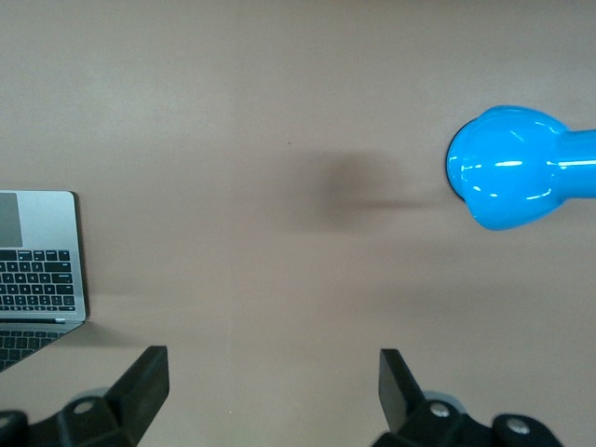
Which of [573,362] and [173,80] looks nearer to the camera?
[173,80]

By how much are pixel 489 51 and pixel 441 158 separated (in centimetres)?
16.7

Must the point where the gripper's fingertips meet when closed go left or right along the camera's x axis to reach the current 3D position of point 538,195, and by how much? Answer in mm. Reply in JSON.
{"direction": "right", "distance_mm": 213}

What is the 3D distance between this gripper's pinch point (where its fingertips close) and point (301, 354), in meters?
0.466

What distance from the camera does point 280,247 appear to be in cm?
57.0

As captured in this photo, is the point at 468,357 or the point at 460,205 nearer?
the point at 460,205

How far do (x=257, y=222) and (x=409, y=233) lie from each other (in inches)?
9.44

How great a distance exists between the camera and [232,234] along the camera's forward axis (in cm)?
56.5

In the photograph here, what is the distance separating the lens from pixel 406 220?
1.858 ft

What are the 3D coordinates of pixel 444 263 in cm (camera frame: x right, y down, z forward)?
(23.3, 6.2, 58.0)

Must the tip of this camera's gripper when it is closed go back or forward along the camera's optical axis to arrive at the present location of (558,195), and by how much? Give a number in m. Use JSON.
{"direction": "forward", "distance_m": 0.133}

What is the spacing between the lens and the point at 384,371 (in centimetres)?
14.3

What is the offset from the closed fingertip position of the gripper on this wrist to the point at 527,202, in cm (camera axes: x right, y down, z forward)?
(20.7, -7.9, 14.5)

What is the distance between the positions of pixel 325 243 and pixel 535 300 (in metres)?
0.364

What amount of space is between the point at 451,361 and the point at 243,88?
21.97 inches

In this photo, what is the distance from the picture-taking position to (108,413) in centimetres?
10.7

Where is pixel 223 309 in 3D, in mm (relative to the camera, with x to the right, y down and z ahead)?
(-126, 138, 586)

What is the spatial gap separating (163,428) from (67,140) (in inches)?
19.82

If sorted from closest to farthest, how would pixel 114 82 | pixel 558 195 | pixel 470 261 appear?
pixel 558 195 → pixel 114 82 → pixel 470 261

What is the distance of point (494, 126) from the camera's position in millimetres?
319

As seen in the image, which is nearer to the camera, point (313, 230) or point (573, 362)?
point (313, 230)

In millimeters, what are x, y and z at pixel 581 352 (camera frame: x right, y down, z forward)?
(482, 219, 612)

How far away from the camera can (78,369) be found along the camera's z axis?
601mm

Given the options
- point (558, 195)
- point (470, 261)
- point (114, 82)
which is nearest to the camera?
point (558, 195)

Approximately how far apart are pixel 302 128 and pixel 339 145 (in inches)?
2.42

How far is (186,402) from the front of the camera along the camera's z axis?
61.5 centimetres

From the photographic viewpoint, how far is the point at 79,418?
0.099 metres
